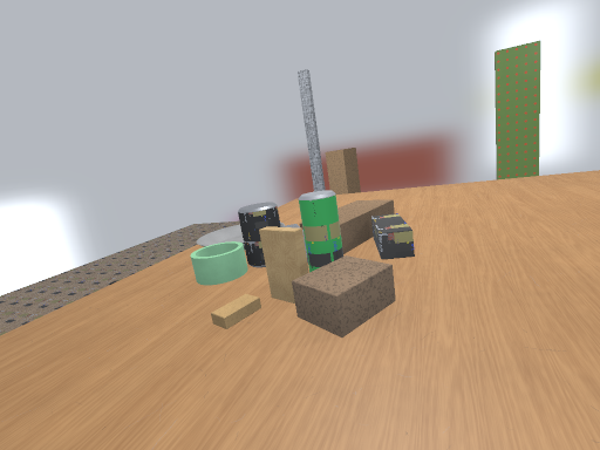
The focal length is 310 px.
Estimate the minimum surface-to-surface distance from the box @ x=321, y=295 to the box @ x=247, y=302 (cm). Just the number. 6.2
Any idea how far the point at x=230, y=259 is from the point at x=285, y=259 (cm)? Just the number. 16.1
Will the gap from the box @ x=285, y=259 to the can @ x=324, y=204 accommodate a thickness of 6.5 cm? no
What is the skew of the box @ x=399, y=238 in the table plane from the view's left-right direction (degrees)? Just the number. 83
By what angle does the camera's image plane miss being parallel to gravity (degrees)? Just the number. 12
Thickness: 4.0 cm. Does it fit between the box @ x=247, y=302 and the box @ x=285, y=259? no
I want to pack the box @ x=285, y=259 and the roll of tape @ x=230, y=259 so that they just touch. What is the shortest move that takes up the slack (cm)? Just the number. 11.6
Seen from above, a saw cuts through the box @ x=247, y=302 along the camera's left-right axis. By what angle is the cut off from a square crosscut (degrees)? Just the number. 42
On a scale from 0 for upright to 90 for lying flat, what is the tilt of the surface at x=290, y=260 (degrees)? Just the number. 0
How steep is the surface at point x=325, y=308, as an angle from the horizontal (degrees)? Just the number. 90
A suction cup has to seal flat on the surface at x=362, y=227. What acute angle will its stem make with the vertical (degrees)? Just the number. 90
